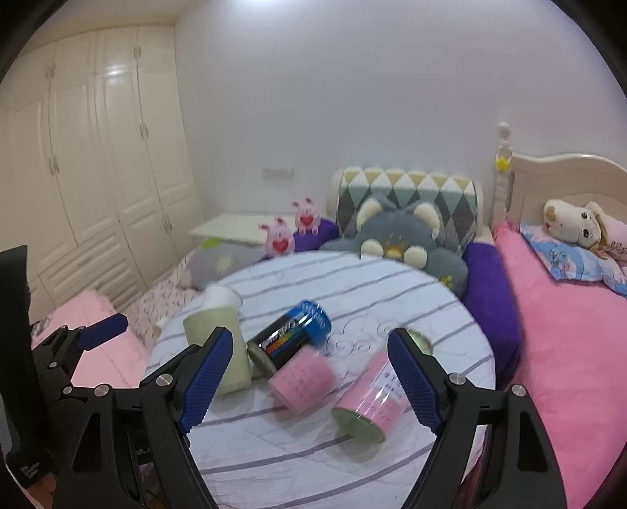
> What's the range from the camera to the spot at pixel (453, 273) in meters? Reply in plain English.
It's roughly 0.76 m from the lens.
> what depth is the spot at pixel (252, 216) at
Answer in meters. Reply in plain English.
About 1.72 m from the camera.
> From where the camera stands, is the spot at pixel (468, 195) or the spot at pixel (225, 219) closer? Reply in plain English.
The spot at pixel (468, 195) is nearer.
